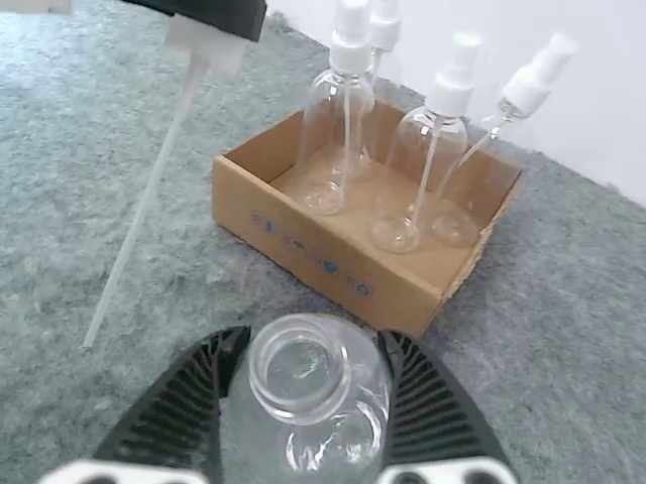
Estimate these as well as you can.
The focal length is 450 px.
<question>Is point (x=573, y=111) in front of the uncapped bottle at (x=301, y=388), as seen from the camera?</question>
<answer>Nope.</answer>
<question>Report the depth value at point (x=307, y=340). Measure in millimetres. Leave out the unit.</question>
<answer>119</answer>
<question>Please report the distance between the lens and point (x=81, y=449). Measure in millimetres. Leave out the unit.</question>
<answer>201</answer>
